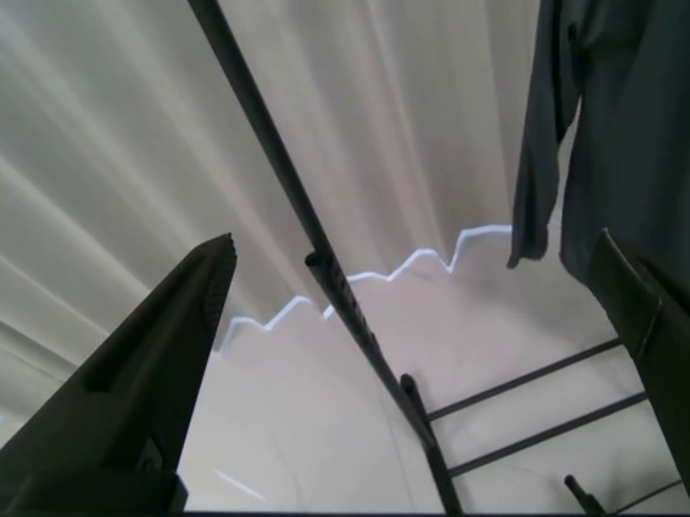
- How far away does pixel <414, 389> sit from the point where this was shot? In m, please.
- 1.188 m.
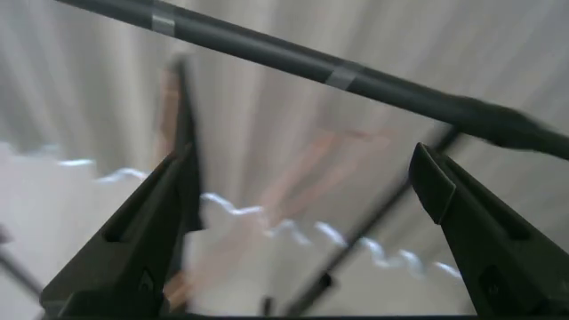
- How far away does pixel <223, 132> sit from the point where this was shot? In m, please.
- 1.080 m.
